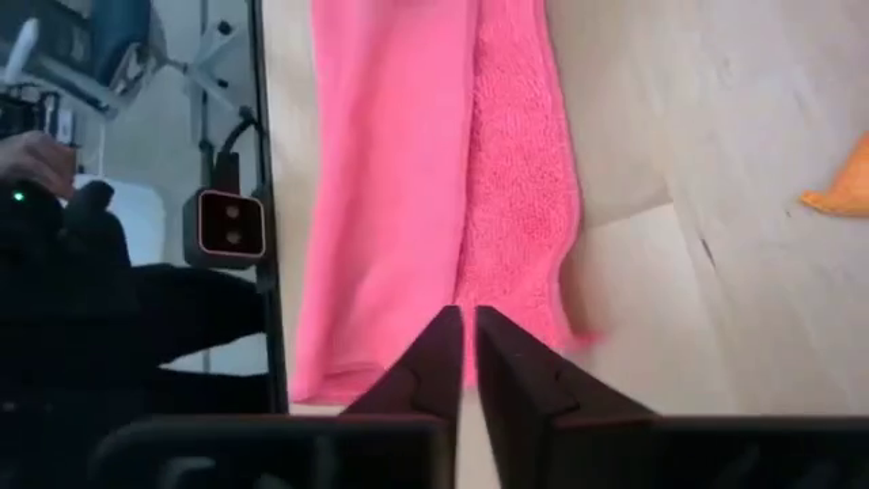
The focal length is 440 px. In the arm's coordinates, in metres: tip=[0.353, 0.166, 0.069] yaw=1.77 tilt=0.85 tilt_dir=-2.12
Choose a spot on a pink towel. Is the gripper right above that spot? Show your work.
Pink towel: at (448, 211)
Where the gripper would land: (590, 323)
Error right in the picture ≈ -0.063 m
Error up in the picture ≈ 0.053 m
Picture right, in the arm's axes = (cos(yaw), sin(yaw)) = (cos(1.77), sin(1.77)) = (-0.198, 0.980)
Picture up, in the arm's axes = (-sin(yaw), cos(yaw)) = (-0.980, -0.198)
Move = error right * picture right + error up * picture up = -0.063 * (-0.198, 0.980) + 0.053 * (-0.980, -0.198) = (-0.039, -0.072) m
Goal = tip + move = (0.353, 0.166) + (-0.039, -0.072) = (0.314, 0.094) m
Distance to move = sqrt((-0.039)^2 + (-0.072)^2) = 0.082 m
Lined up (within 0.02 m)? 0.082 >= 0.02, so no
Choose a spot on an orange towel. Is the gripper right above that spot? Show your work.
Orange towel: at (843, 201)
Where the gripper would land: (590, 323)
Error right in the picture ≈ 0.077 m
Error up in the picture ≈ 0.036 m
Picture right, in the arm's axes = (cos(yaw), sin(yaw)) = (cos(1.77), sin(1.77)) = (-0.198, 0.980)
Picture up, in the arm's axes = (-sin(yaw), cos(yaw)) = (-0.980, -0.198)
Move = error right * picture right + error up * picture up = 0.077 * (-0.198, 0.980) + 0.036 * (-0.980, -0.198) = (-0.051, 0.068) m
Goal = tip + move = (0.353, 0.166) + (-0.051, 0.068) = (0.302, 0.234) m
Distance to move = sqrt((-0.051)^2 + 0.068^2) = 0.085 m
Lined up (within 0.02 m)? 0.085 >= 0.02, so no
